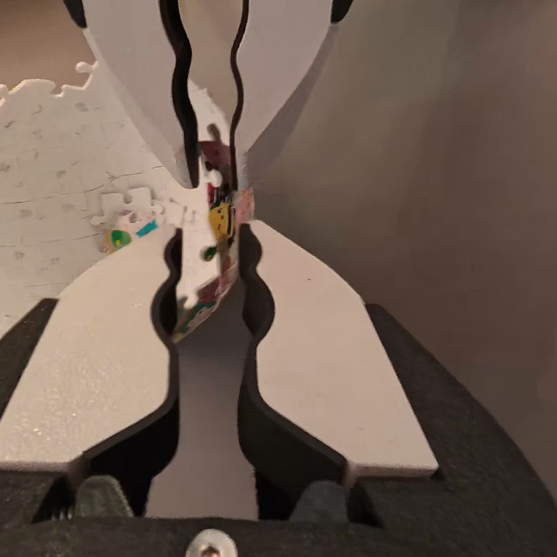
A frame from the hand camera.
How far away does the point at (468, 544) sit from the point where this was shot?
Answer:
Looks like 6.1 cm.
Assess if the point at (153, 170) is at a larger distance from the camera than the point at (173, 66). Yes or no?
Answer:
yes
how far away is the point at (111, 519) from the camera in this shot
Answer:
Close to 5.4 cm.
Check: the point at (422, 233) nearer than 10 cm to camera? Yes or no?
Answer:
no
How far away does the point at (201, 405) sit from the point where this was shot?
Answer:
About 22.6 cm from the camera.
